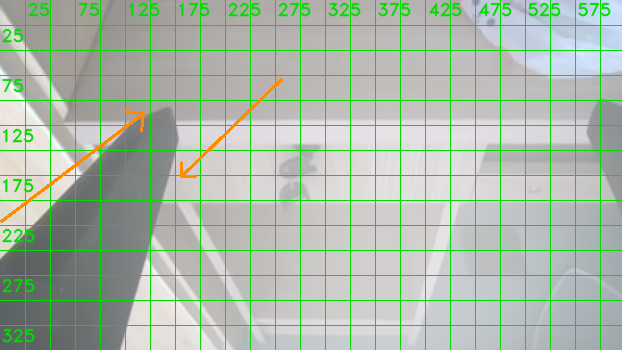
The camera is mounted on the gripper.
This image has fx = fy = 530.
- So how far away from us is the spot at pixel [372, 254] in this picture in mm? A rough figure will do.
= 929
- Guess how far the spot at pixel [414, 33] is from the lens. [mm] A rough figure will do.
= 430
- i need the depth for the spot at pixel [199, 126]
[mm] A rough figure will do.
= 394
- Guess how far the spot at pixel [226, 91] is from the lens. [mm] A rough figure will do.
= 405
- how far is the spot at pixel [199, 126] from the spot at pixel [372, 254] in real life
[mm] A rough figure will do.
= 592
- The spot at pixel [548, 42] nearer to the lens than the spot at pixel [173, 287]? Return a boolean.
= True
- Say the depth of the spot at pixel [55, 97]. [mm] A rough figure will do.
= 392
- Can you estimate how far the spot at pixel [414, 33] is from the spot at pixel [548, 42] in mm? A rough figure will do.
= 103
